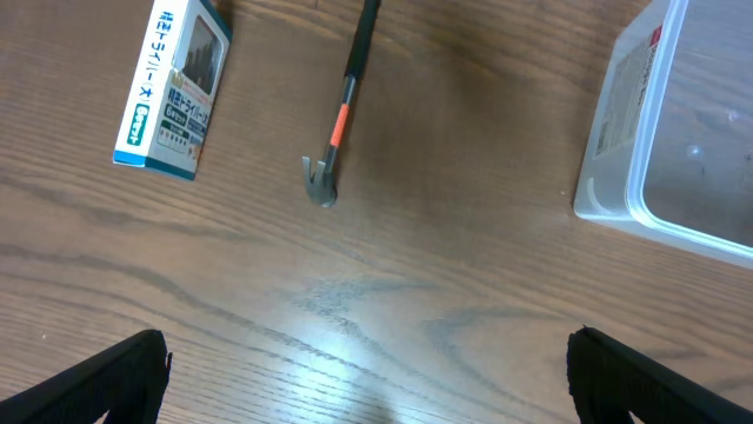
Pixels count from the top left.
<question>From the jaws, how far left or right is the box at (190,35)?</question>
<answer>left: 13.1 cm</answer>
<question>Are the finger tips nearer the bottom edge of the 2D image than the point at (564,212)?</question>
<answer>yes</answer>
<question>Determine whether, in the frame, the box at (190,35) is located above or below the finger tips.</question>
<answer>above</answer>
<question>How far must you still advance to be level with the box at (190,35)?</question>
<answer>21.9 cm</answer>
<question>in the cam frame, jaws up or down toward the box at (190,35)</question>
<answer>up</answer>
